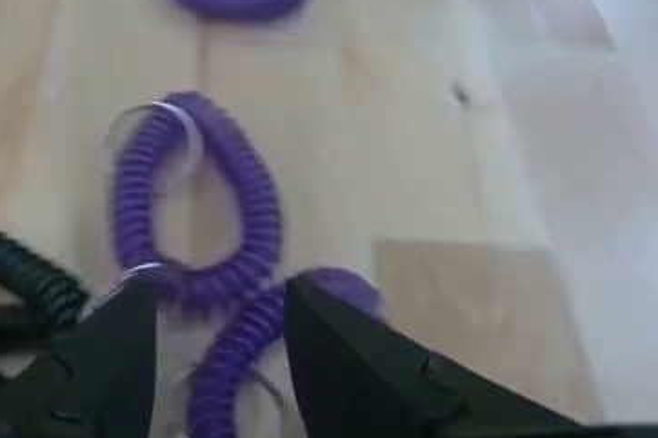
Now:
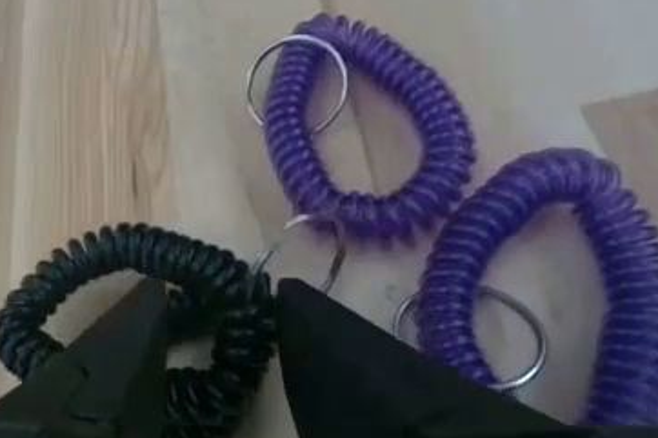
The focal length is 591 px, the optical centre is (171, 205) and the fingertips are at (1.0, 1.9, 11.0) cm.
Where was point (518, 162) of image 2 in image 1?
[312, 272]
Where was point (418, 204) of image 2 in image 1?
[223, 285]
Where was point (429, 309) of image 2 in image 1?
[204, 381]
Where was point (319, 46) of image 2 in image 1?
[179, 119]
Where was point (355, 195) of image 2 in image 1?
[173, 261]
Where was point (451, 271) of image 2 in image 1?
[232, 351]
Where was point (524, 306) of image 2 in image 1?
[281, 395]
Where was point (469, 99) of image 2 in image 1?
[290, 206]
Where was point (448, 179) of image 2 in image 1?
[253, 269]
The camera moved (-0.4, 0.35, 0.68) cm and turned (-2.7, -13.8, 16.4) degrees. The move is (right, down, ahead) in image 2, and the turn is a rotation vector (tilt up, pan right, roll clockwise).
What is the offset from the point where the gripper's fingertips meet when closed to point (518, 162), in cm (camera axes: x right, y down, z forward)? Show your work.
Same point in image 1: (312, 272)
Lens distortion: small, but there's too little parallax to triangulate reliably
Depth ≈ 11.0 cm
Right of the camera = (x - centre x) * depth / focal length = (518 - 171) * 11.0 / 591 = 6.5 cm
Down from the camera = (y - centre y) * depth / focal length = (162 - 205) * 11.0 / 591 = -0.8 cm
Offset = (right, down, depth) - fingertips = (6.5, -0.8, 11.0) - (1.0, 1.9, 11.0) = (5.5, -2.7, 0.0) cm
If I closed now, would that point be between the fingertips? no
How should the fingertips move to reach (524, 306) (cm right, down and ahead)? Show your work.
Same point in image 1: (281, 395)
Lens distortion: small
Without the rotation = (281, 395) rotated by (2.7, 13.8, -16.4) degrees = (485, 318)
Shift in x = 485 - 524 = -39 px
Pixels from centre = 485 - 171 = 314 px
Depth = (focal length * move right - pixels from centre * move ahead) / shift = (591 * (-0.4) - 314 * 0.68) / (-39) = (-236.4 - 213.52) / (-39) = -449.92 / (-39) = 11.5 cm
Right of the camera = (x - centre x) * depth / focal length = (524 - 171) * 11.5 / 591 = 6.9 cm
Down from the camera = (y - centre y) * depth / focal length = (306 - 205) * 11.5 / 591 = 2.0 cm
Offset = (right, down, depth) - fingertips = (6.9, 2.0, 11.5) - (1.0, 1.9, 11.0) = (5.9, 0.1, 0.5) cm
If I closed now, would that point be between the fingertips? no
